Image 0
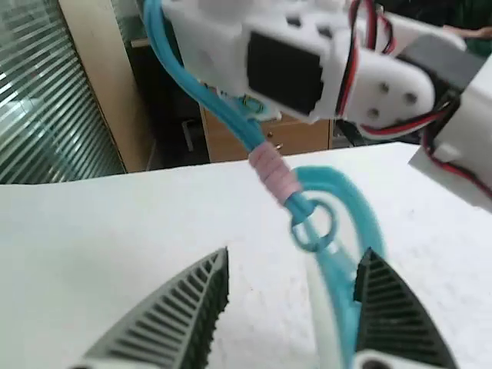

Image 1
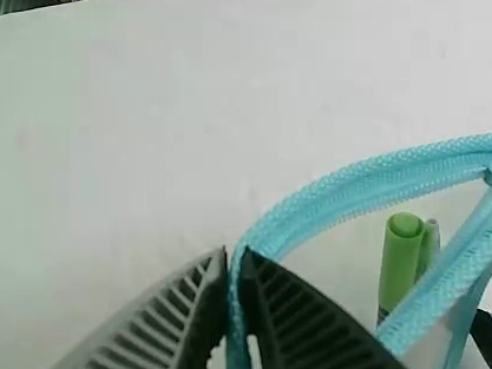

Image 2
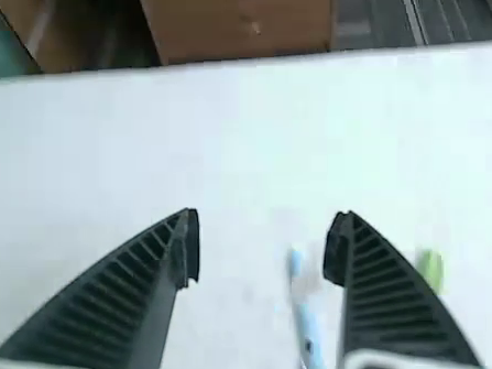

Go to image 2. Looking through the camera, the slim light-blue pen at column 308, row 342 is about thirty-seven centimetres away.
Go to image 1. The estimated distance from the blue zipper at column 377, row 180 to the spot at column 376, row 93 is twenty-five centimetres.
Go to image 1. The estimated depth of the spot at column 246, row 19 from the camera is forty-two centimetres.
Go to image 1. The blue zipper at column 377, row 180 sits fourteen centimetres from the camera.
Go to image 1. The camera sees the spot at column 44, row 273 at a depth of thirty-five centimetres.
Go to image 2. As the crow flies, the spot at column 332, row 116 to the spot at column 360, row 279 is forty centimetres.
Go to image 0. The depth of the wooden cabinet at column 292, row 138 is one hundred forty-one centimetres.
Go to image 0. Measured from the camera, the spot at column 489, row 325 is thirty-four centimetres away.
